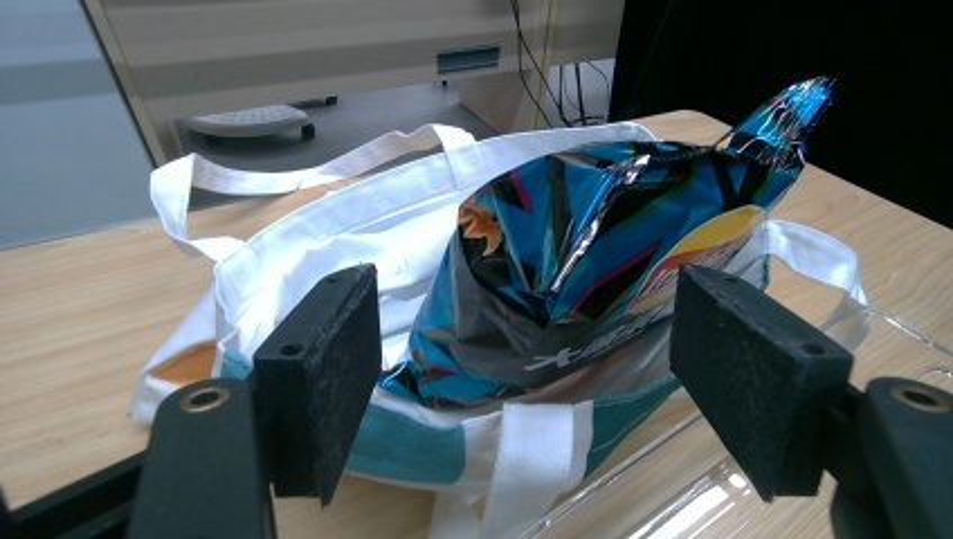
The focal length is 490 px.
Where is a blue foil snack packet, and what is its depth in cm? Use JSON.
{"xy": [583, 227], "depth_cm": 14.1}
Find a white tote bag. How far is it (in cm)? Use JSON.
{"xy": [468, 454], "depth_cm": 16.1}
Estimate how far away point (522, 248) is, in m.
0.161
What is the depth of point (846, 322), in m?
0.253
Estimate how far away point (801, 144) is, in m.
0.174
